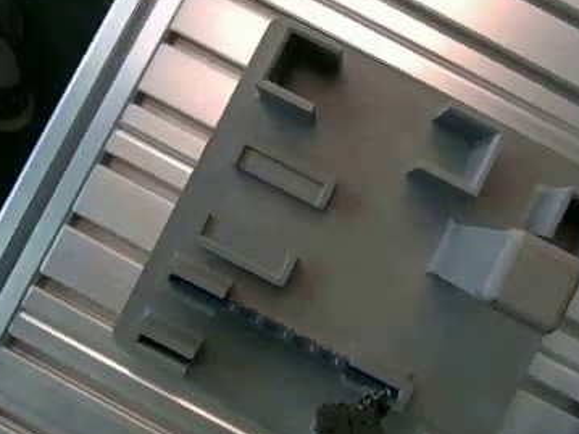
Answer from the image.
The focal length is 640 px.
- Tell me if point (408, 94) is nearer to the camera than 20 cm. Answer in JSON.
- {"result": false}
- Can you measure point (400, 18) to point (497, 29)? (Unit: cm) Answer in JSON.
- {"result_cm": 5.6}
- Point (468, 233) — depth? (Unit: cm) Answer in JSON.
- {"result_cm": 30.7}
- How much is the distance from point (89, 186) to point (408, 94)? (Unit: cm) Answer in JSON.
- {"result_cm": 19.1}
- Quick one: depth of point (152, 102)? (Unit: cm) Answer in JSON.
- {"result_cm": 37.6}
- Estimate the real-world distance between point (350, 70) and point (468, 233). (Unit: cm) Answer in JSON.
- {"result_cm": 11.7}
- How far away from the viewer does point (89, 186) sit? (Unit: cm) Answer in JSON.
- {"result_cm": 37.2}
